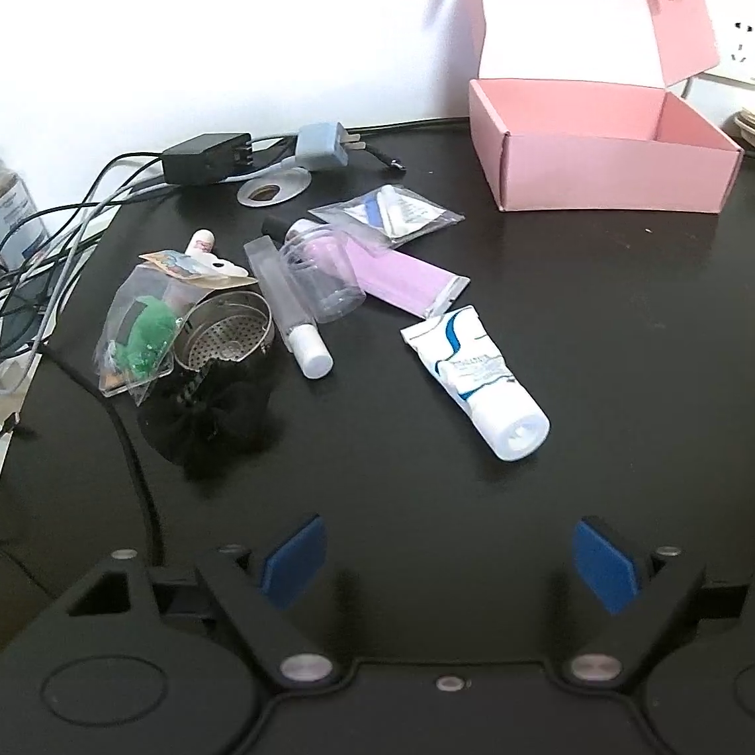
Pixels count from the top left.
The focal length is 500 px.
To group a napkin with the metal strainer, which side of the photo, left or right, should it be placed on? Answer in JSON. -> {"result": "left"}
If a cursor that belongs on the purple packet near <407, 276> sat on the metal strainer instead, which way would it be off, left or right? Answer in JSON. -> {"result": "left"}
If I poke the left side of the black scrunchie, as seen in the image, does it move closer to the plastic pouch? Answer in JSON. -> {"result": "yes"}
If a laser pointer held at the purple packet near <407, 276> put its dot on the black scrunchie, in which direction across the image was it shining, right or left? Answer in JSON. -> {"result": "left"}
